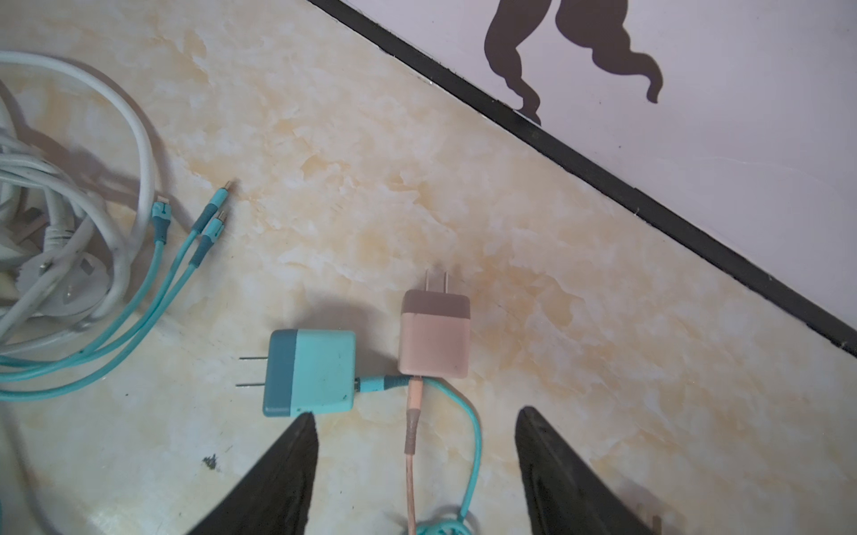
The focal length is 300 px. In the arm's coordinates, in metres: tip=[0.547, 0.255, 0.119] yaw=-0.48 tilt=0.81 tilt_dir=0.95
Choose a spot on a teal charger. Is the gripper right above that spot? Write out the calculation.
Teal charger: at (310, 357)
Spot straight below the gripper: (391, 394)
Gap right in the image ≈ -0.046 m
Gap up in the image ≈ 0.021 m
Image right, in the arm's axes = (cos(yaw), sin(yaw)) = (cos(-0.48), sin(-0.48)) = (0.887, -0.462)
Image up, in the arm's axes = (-sin(yaw), cos(yaw)) = (0.462, 0.887)
Move = gap right × image right + gap up × image up = -0.046 × (0.887, -0.462) + 0.021 × (0.462, 0.887) = (-0.031, 0.040) m
New position = tip + move = (0.547, 0.255) + (-0.031, 0.040) = (0.516, 0.295) m
Length of the move = √((-0.031)² + 0.040²) = 0.051 m
Lined up (within 0.02 m)? 0.051 ≥ 0.02, so no
